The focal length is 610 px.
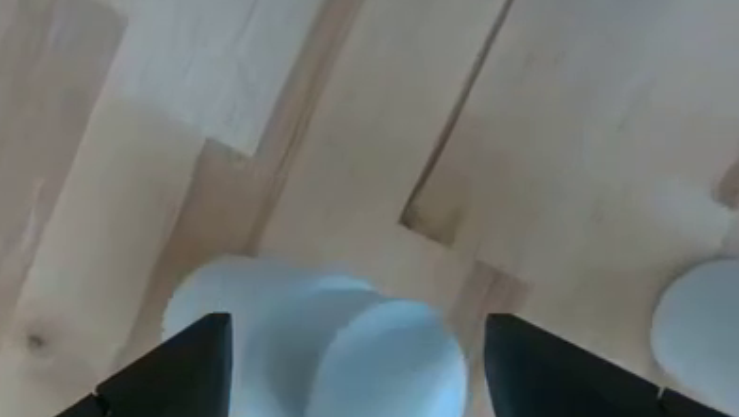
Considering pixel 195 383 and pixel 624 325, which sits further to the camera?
pixel 624 325

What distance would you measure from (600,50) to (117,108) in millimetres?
131

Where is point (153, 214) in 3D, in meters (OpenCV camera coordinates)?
(-0.060, 0.002, 0.166)

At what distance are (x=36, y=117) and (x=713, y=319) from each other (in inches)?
7.28

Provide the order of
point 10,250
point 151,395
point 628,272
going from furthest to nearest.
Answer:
point 628,272, point 10,250, point 151,395

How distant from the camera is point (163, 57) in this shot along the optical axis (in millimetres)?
161

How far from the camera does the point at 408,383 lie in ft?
0.330

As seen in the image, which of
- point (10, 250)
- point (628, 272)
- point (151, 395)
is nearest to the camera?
point (151, 395)

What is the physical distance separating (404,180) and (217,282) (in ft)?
0.191

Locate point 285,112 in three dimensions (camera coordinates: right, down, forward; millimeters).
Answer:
(-23, -26, 166)

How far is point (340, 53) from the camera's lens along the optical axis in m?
0.166

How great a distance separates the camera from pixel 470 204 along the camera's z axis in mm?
175

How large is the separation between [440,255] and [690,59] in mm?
87

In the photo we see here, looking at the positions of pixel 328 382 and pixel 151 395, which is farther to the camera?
pixel 328 382

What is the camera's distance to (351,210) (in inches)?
6.76

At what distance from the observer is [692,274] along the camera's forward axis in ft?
0.601

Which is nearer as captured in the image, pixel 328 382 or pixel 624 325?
pixel 328 382

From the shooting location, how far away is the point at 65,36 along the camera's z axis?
0.157 meters

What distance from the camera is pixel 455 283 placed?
0.583 feet

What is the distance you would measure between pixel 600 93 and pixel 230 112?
101mm

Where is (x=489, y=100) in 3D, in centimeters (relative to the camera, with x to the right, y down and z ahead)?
(3.2, -2.9, 17.2)

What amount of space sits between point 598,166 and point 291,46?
0.091m

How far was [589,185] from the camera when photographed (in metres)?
0.179
